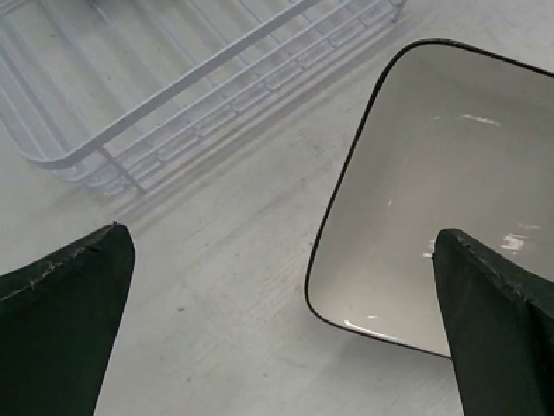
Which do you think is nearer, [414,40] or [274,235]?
[274,235]

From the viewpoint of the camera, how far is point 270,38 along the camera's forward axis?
42.4cm

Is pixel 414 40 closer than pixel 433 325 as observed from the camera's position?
No

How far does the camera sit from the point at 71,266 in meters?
0.116

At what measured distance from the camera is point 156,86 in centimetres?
41.1

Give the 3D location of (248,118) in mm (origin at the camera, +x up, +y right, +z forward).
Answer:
(65, -21, 403)

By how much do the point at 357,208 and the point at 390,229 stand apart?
0.024 meters

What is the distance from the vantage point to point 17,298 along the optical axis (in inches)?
3.80

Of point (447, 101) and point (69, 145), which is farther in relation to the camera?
point (69, 145)

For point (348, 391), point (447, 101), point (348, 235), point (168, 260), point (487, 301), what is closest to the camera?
point (487, 301)

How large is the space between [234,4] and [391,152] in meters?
0.238

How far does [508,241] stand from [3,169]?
33.4 centimetres

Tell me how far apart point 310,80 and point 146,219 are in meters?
0.157

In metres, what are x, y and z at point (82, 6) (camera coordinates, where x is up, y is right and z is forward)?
(0.160, -0.154, 0.434)

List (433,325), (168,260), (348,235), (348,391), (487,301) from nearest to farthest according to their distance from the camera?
(487,301) < (348,235) < (433,325) < (348,391) < (168,260)

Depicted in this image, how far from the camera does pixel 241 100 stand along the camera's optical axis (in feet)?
1.334

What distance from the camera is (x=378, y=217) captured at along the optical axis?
275 mm

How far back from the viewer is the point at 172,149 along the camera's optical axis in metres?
0.396

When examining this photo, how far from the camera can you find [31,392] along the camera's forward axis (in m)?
0.101

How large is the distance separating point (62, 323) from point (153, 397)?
0.254 m

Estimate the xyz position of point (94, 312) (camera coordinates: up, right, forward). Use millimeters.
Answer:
(-24, -42, 129)

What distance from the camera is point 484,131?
255 mm

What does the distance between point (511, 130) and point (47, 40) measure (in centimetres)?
34.7
